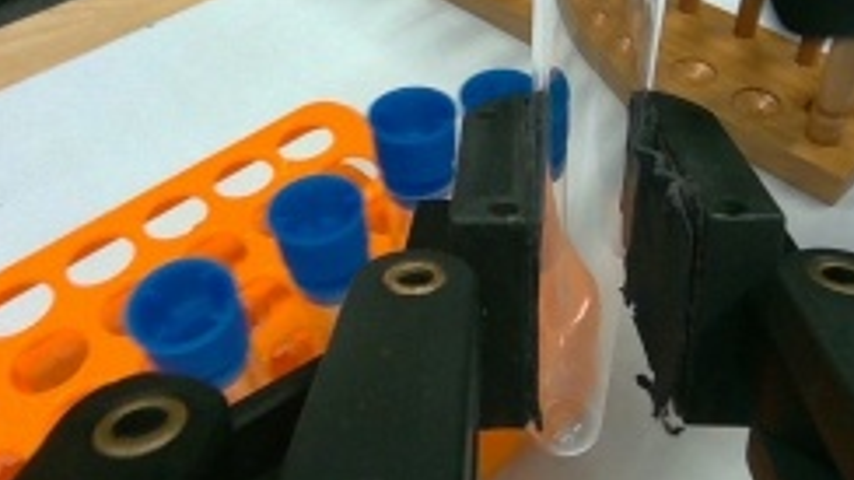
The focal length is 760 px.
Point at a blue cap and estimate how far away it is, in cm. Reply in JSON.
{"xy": [183, 313], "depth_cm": 11.3}
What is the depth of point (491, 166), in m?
0.084
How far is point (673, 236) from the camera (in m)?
0.078
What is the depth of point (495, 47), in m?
0.362
